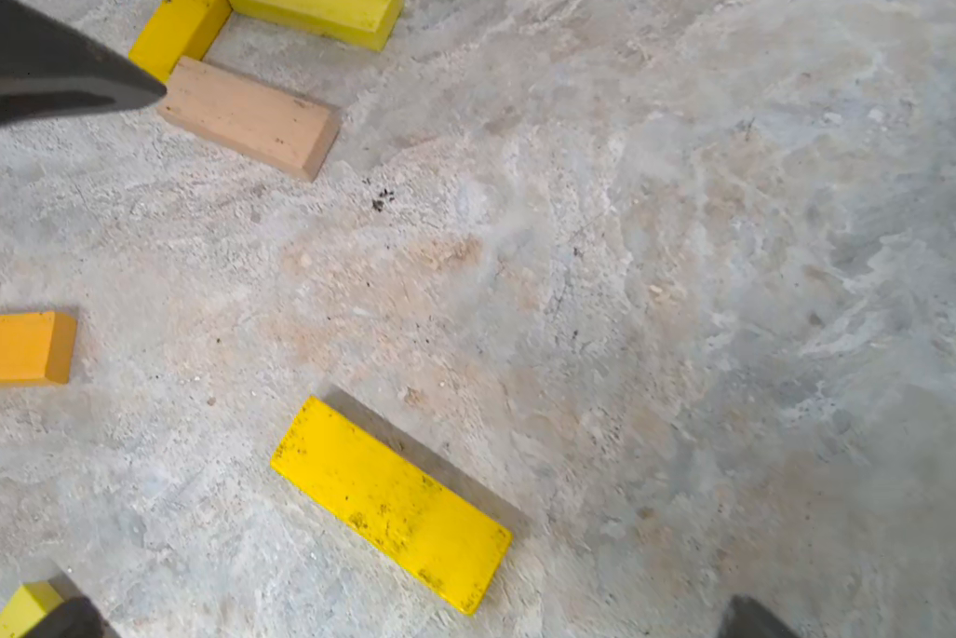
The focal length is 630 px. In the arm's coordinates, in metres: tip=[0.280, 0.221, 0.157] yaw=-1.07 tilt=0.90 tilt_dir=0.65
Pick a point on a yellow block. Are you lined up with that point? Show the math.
Yellow block: at (423, 526)
Where the gripper would land, going straight down: (472, 595)
Error right in the image ≈ -0.017 m
Error up in the image ≈ 0.021 m
Image right, in the arm's axes = (cos(yaw), sin(yaw)) = (cos(-1.07), sin(-1.07)) = (0.480, -0.877)
Image up, in the arm's axes = (-sin(yaw), cos(yaw)) = (0.877, 0.480)
Move = error right · image right + error up · image up = -0.017 · (0.480, -0.877) + 0.021 · (0.877, 0.480) = (0.010, 0.025) m
Goal = tip + move = (0.280, 0.221) + (0.010, 0.025) = (0.290, 0.246) m
Distance to move = √(0.010² + 0.025²) = 0.027 m
Lined up (within 0.02 m)? 0.027 ≥ 0.02, so no
